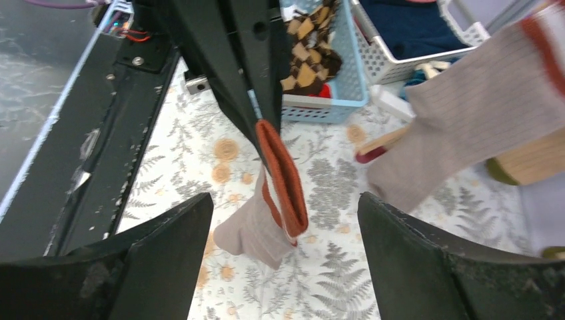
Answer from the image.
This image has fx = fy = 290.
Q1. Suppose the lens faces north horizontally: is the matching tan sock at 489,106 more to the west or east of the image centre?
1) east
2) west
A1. 1

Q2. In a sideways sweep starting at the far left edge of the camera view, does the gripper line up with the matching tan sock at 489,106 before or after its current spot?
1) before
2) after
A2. 2

